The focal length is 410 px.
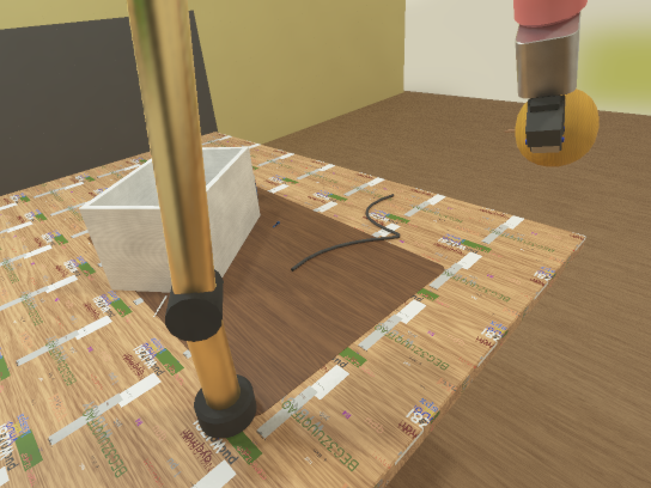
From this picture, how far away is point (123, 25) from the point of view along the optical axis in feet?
4.23

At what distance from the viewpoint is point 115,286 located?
0.76 metres

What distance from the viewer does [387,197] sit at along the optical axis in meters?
1.00

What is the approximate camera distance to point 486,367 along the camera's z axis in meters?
1.53

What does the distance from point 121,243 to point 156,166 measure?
425mm

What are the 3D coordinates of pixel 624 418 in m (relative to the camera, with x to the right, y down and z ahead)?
(0.934, 0.544, 1.337)

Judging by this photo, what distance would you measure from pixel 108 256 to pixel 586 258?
2135 mm

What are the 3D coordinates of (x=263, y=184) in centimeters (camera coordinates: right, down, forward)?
(-17.2, -16.6, 114.0)

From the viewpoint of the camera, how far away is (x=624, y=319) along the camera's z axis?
1.69m

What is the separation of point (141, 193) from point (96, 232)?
0.16 m

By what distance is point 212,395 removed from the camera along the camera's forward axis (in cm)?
47.1

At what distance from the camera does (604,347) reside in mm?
1581

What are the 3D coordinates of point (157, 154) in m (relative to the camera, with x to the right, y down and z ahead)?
(-0.136, -0.072, 0.327)

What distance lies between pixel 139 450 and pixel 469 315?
0.48 m

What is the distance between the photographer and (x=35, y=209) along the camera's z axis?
1.11 metres

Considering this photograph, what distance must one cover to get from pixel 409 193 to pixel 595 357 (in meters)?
1.08

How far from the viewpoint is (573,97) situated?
1.213 feet

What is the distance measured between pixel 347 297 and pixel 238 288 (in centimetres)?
19.7
